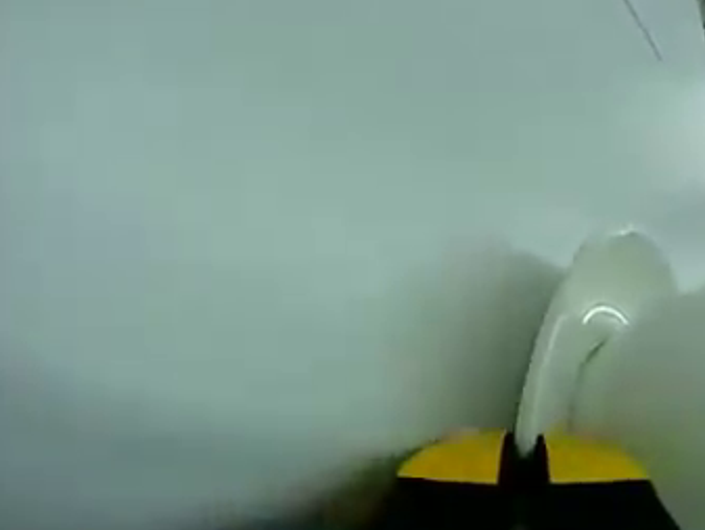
the spot at pixel (373, 273) depth: 12.5 centimeters.
the spot at pixel (178, 195) depth: 9.6 centimeters.
the spot at pixel (672, 237) depth: 29.0 centimeters.
